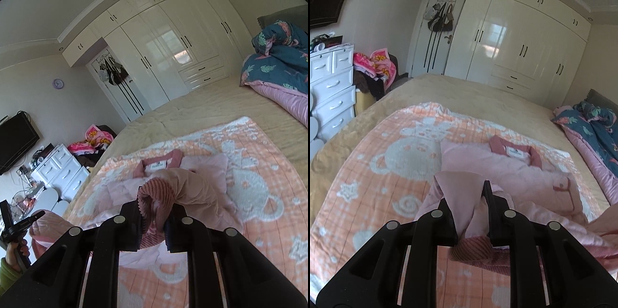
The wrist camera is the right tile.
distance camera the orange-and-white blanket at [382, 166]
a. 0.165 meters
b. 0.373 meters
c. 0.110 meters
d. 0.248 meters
b. 0.373 meters

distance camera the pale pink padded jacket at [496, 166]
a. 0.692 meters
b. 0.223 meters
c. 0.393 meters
c. 0.393 meters

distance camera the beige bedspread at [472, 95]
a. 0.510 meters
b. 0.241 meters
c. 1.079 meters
c. 1.079 meters

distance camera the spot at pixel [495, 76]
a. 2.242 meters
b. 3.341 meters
a. 2.242 meters

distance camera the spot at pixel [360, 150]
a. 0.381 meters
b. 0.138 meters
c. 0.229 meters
a. 0.381 meters

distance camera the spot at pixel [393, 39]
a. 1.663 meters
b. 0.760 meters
a. 1.663 meters

